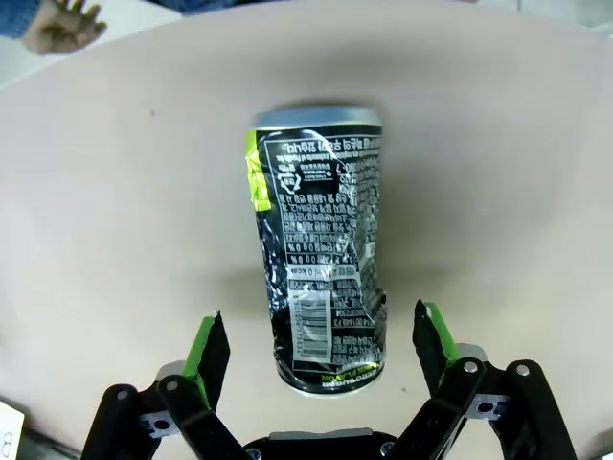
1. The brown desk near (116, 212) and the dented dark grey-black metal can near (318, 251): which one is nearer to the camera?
the dented dark grey-black metal can
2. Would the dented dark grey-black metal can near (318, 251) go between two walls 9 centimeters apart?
yes
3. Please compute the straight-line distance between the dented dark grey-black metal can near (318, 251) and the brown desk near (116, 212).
12 centimeters
